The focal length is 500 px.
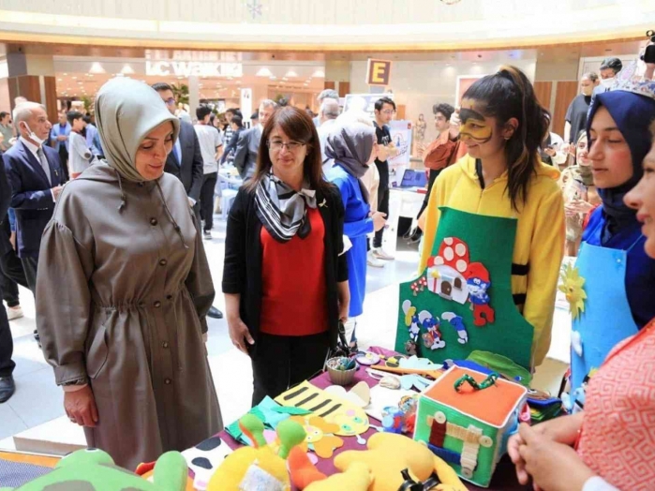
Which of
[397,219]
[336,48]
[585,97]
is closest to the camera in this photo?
[585,97]

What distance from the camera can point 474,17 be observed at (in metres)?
11.3

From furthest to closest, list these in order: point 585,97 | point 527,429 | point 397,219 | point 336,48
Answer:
point 336,48 → point 397,219 → point 585,97 → point 527,429

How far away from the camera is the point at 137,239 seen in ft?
5.08

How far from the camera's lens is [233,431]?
51.6 inches

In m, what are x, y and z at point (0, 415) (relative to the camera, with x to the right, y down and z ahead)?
(-1.87, 0.97, 2.87)

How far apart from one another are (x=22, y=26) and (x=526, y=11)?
1074 centimetres

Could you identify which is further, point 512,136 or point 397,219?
point 397,219

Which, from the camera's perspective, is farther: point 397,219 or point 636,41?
point 636,41

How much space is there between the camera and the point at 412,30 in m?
12.1

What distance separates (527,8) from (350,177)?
9718 millimetres

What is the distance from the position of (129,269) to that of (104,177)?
0.30 meters

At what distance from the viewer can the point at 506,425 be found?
118 cm

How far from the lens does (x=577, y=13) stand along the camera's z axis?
9.97m

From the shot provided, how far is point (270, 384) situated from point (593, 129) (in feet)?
4.86

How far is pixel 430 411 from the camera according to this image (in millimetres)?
1242

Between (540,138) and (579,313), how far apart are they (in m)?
0.59

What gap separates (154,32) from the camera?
11817mm

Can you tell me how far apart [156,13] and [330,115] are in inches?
340

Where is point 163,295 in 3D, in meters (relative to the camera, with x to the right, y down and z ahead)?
(-0.54, 0.16, 1.65)

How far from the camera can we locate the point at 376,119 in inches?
243

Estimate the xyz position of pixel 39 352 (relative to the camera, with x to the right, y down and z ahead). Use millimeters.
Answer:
(-2077, 775, 3623)

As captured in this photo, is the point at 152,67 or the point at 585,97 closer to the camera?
the point at 585,97
